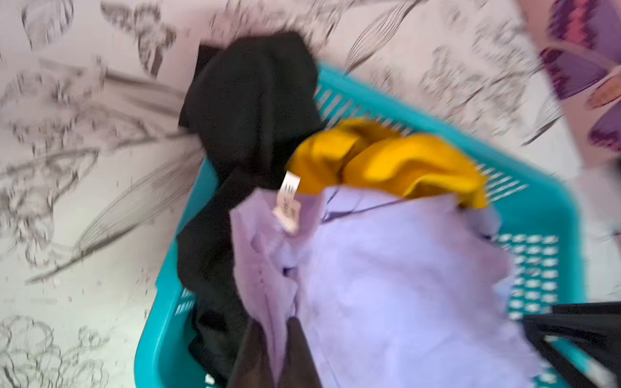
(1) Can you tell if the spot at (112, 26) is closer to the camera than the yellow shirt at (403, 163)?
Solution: No.
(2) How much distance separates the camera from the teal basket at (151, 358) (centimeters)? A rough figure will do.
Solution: 21
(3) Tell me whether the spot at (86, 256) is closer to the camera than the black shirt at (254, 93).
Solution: No.
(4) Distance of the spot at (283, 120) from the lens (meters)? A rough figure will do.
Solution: 0.25
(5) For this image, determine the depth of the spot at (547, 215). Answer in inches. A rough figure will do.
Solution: 14
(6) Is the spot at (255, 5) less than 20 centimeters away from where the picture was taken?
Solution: No.
